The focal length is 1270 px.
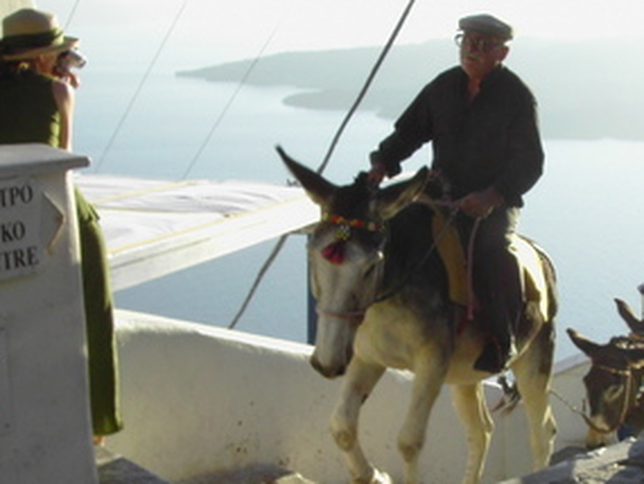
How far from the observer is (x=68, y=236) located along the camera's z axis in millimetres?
4434

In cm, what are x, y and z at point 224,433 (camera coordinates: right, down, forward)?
(-75, 148, 984)

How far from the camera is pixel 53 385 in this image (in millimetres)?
4439

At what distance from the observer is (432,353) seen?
7095 millimetres

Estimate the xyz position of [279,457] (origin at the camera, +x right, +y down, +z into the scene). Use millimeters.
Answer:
(-353, 1764, 10347)

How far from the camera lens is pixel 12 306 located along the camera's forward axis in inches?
170

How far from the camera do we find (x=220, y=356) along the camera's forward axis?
9831 millimetres

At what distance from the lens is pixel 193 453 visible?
960cm

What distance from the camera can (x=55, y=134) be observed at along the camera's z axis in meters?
5.45

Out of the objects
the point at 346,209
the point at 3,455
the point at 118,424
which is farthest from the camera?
the point at 346,209

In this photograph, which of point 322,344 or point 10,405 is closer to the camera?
point 10,405

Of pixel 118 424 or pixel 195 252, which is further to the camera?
pixel 195 252

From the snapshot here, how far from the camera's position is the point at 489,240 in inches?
292

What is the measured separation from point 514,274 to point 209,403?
3.10 metres

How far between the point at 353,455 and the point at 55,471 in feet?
10.6

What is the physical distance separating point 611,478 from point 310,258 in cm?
190

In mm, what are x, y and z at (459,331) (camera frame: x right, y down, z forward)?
(808, 523, 7416)

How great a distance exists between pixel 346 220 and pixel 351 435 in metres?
1.56

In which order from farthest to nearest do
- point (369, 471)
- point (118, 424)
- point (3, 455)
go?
point (369, 471) > point (118, 424) > point (3, 455)

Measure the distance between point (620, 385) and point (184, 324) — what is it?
4.97 metres

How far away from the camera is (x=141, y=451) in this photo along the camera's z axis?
919cm

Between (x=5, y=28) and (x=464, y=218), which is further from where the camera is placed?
(x=464, y=218)

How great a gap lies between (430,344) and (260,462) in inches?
139
